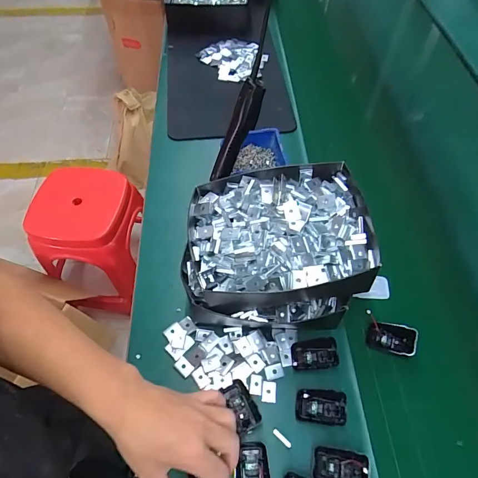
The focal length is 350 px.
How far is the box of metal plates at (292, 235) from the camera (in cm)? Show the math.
Endpoints: (183, 254), (379, 254)
Real span ~ 30.8 cm
Span in the image = 379 - 183 = 196 px
Depth = focal length * real span / span in the image = 350 * 30.8 / 196 = 55.0 cm
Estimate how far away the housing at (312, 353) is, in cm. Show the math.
Endpoints: (290, 353), (337, 353)
Real span ~ 7.2 cm
Span in the image = 337 - 290 = 47 px
Depth = focal length * real span / span in the image = 350 * 7.2 / 47 = 53.6 cm
